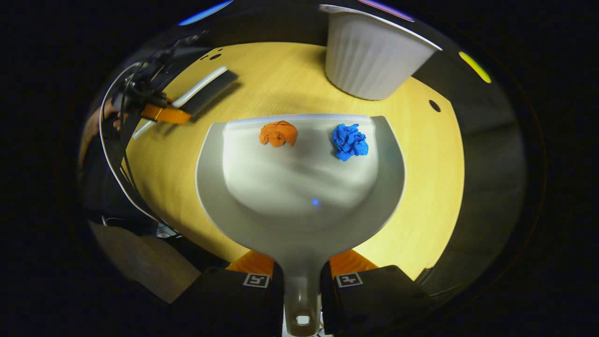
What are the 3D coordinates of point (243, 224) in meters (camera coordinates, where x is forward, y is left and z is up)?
(0.130, 0.055, -0.058)

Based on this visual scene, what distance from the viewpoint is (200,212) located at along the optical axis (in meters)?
0.202

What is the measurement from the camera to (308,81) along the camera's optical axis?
0.253 m

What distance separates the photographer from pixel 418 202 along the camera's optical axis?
195 mm

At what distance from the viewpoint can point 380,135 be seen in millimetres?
158

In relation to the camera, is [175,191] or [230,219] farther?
[175,191]

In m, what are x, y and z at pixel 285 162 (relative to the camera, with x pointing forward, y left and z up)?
(0.170, 0.017, 0.013)

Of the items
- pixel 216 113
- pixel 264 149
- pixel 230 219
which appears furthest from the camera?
pixel 216 113

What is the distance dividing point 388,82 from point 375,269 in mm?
275

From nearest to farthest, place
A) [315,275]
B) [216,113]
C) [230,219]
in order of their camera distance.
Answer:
[315,275]
[230,219]
[216,113]

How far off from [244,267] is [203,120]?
296 millimetres

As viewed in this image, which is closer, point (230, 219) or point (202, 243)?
point (230, 219)

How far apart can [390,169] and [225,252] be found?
0.271 m

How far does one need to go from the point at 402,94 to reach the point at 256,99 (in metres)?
0.335

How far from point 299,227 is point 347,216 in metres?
0.052

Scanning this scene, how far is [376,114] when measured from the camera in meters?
0.236

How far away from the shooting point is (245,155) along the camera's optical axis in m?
0.172

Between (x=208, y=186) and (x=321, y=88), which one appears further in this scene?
(x=321, y=88)

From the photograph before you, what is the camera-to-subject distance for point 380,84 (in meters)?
0.184

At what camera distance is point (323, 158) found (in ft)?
0.552

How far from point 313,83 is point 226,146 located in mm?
219

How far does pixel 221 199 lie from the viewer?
0.140 meters

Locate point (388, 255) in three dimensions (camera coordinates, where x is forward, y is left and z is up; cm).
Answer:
(17.7, -14.4, -15.5)
